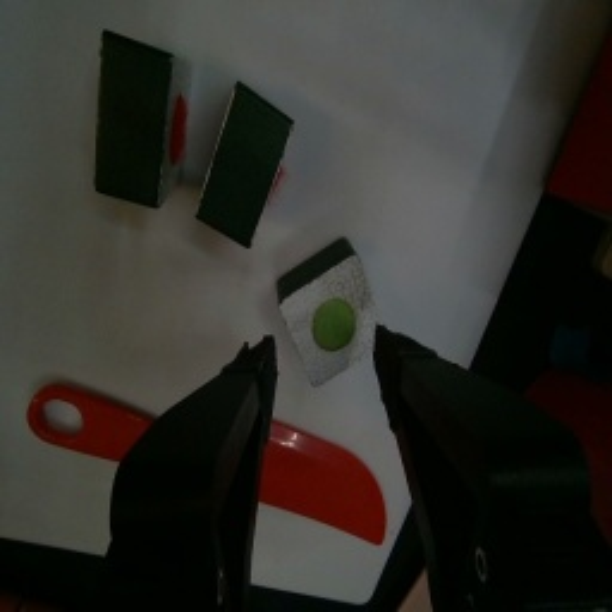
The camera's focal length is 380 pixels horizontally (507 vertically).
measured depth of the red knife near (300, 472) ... 8.2 inches
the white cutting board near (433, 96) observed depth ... 6.3 inches
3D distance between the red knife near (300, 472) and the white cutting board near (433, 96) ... 6.2 inches
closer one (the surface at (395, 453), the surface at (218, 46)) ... the surface at (218, 46)
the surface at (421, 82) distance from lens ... 6.2 inches
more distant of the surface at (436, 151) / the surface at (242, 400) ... the surface at (436, 151)
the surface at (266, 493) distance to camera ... 8.2 inches
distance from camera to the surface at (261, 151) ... 4.8 inches
